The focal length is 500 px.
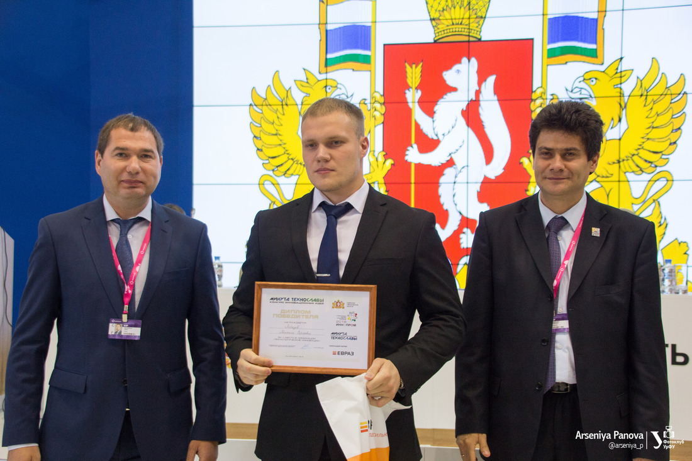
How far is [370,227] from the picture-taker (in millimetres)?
1583

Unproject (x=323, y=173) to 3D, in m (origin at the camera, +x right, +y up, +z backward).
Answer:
(-0.07, 0.18, -1.59)

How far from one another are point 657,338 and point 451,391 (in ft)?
5.60

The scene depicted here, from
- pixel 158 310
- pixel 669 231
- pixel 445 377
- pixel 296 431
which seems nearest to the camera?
pixel 296 431

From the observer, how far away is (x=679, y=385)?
3.18m

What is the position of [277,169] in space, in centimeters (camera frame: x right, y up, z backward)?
(-87, 77, -630)

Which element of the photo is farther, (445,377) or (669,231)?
(669,231)

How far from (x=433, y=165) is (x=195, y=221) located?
14.4 feet

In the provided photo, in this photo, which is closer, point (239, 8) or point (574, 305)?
point (574, 305)

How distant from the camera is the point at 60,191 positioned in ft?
19.1

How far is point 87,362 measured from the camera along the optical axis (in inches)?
67.3

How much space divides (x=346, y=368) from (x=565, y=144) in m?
1.14

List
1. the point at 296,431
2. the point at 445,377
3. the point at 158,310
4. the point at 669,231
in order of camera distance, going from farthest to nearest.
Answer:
the point at 669,231
the point at 445,377
the point at 158,310
the point at 296,431

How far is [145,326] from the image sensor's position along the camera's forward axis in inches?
68.6

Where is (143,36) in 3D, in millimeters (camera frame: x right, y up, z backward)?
(-2467, 2371, -6078)

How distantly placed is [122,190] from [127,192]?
0.02 meters

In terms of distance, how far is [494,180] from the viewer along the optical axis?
5953 mm

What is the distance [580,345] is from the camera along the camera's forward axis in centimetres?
169

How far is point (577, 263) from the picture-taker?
1762 mm

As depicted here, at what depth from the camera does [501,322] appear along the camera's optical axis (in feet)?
6.01

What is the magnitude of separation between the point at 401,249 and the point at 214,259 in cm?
470

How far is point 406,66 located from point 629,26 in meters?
2.59

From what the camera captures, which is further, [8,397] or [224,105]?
[224,105]
